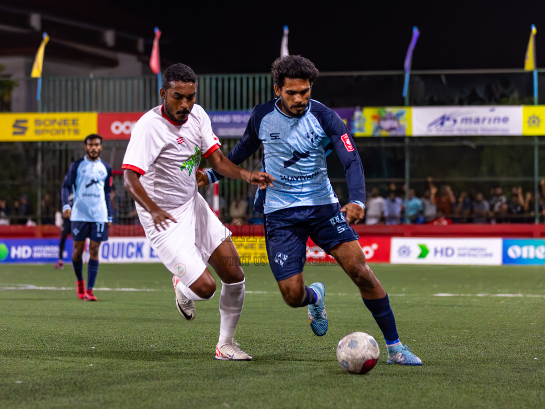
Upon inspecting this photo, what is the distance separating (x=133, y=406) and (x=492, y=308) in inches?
240

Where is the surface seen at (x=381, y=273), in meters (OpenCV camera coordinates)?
(2.48, 1.56, 14.99)

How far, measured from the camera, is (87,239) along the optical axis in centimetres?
1847

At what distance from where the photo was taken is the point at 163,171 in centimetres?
518

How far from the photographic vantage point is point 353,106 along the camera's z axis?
2104 centimetres

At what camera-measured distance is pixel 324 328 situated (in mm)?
5584

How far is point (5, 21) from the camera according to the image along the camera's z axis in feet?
124

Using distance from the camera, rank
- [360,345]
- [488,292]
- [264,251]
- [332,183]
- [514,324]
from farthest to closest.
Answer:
[332,183] → [264,251] → [488,292] → [514,324] → [360,345]

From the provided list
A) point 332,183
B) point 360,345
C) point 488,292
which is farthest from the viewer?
point 332,183

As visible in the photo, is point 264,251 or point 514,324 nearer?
point 514,324

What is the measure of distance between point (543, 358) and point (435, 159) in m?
15.9

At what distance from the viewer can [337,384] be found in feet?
14.0

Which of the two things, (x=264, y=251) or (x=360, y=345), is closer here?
(x=360, y=345)

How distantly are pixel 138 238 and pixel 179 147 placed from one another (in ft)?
44.5

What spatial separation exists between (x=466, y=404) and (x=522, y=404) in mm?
316

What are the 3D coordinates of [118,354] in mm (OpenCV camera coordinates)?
(-1236, 1209, 5360)

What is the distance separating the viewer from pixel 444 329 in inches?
265

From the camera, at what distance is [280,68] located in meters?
4.93

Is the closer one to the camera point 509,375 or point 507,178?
point 509,375

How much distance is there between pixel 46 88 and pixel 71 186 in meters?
14.0

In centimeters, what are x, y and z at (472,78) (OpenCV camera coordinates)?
(618, -389, 2047)

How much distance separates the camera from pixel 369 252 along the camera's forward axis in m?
18.0

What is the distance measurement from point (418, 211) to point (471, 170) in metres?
2.66
